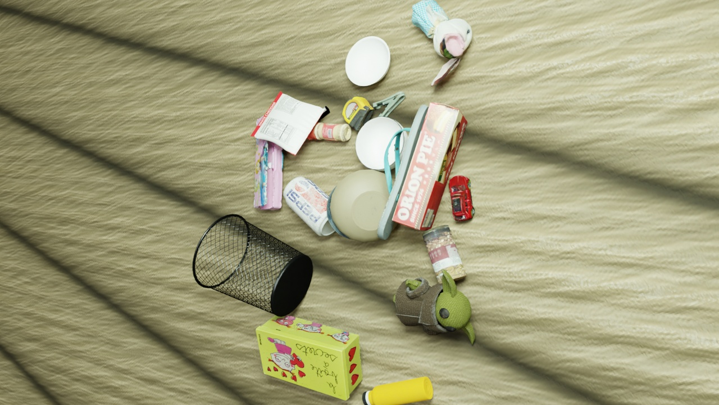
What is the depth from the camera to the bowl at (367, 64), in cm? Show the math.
Opposite edges: (368, 36), (368, 86)
Physical size across the line of sight ≈ 11.1 cm
Apparent size = 86 − 36 = 50 px
Focal length ≈ 520 px
Distance = focal length × physical size ÷ apparent size = 520 × 11.1 ÷ 50 = 115.4 cm
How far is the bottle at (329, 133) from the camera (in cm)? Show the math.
Opposite edges: (311, 131), (351, 133)
Physical size across the line of sight ≈ 9.3 cm
Apparent size = √((351 − 311)² + (133 − 131)²) = 40 px
Distance = focal length × physical size ÷ apparent size = 520 × 9.3 ÷ 40 = 120.9 cm
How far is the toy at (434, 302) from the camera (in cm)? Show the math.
Opposite edges: (395, 308), (471, 308)
Physical size across the line of sight ≈ 14.3 cm
Apparent size = 471 − 395 = 76 px
Distance = focal length × physical size ÷ apparent size = 520 × 14.3 ÷ 76 = 97.8 cm
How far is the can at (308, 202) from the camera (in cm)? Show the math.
Opposite edges: (287, 184), (334, 231)
Physical size across the line of sight ≈ 15.1 cm
Apparent size = √((334 − 287)² + (231 − 184)²) = 66 px
Distance = focal length × physical size ÷ apparent size = 520 × 15.1 ÷ 66 = 119.0 cm
